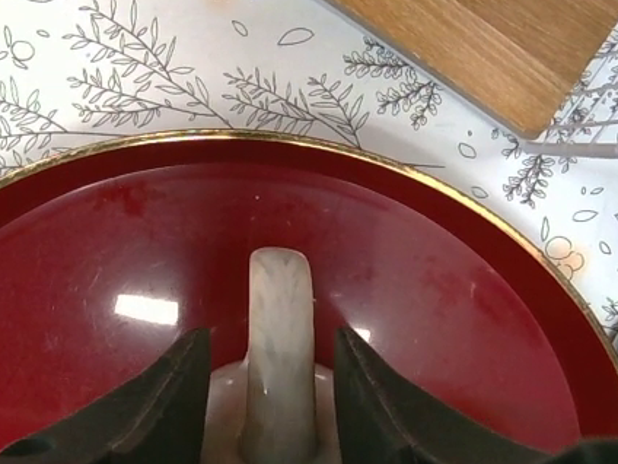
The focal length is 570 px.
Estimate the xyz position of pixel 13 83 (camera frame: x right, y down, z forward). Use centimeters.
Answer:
(-9.5, -4.8, 18.1)

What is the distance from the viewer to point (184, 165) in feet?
0.601

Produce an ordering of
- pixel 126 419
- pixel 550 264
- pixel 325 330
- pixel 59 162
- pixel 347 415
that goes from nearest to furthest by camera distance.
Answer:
pixel 126 419 → pixel 347 415 → pixel 59 162 → pixel 550 264 → pixel 325 330

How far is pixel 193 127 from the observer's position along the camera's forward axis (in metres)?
0.189

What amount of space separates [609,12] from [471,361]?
0.122m

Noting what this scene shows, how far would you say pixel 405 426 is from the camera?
81 millimetres

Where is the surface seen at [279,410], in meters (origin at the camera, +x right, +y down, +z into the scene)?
(-0.007, 0.043, 0.136)

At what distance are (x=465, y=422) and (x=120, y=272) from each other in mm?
138

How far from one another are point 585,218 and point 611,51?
0.056 m

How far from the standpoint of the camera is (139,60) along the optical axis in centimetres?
18.4

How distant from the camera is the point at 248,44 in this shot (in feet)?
0.612

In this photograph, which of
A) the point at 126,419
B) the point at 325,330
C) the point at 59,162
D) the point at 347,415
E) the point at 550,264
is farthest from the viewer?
the point at 325,330

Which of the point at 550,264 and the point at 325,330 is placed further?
the point at 325,330

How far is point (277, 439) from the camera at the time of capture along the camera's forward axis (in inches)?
5.24

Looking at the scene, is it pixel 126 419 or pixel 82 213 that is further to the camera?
pixel 82 213

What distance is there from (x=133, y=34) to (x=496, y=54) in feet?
0.373

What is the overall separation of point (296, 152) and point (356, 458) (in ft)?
0.321

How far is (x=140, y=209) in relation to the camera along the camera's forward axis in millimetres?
188

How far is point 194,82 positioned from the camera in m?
0.187

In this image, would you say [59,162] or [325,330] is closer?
[59,162]

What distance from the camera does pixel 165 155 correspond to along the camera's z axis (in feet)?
0.569

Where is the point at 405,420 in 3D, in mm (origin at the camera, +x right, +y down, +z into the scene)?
(14, 28, 84)

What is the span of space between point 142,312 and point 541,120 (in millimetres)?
146
